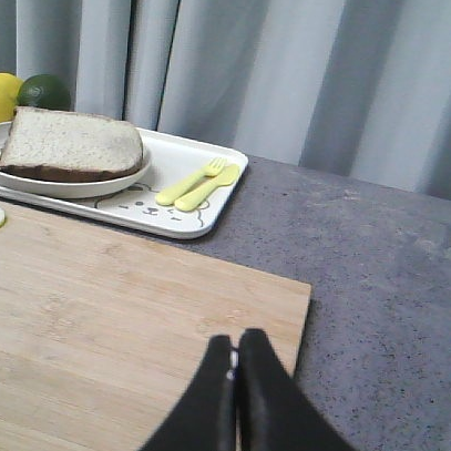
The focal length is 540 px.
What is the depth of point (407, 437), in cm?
35.4
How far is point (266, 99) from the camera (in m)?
0.808
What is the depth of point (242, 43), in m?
0.791
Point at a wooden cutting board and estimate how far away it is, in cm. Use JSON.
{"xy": [44, 337], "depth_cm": 35.9}
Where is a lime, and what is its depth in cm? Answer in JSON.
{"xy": [42, 90], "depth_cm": 71.1}
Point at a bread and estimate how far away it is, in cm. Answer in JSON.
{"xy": [52, 145], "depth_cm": 56.8}
